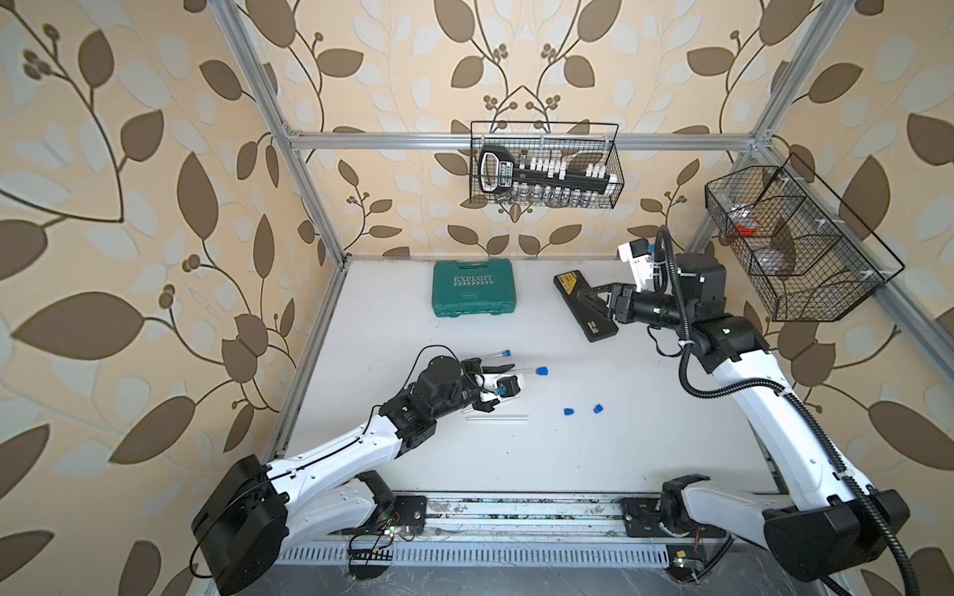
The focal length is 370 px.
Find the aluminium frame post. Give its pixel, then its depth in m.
(307, 175), 1.020 m
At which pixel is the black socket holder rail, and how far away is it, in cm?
(497, 173), 86.3 cm
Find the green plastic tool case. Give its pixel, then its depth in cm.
(461, 286), 108.9 cm
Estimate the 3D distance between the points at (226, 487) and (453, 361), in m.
0.335
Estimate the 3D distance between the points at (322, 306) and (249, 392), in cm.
38.8
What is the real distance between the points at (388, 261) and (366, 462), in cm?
80.0
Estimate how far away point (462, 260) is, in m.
1.226
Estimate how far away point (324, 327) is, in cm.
108.3
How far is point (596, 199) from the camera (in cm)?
89.6
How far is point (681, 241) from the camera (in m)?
1.209
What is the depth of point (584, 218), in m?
1.139
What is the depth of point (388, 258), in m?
1.244
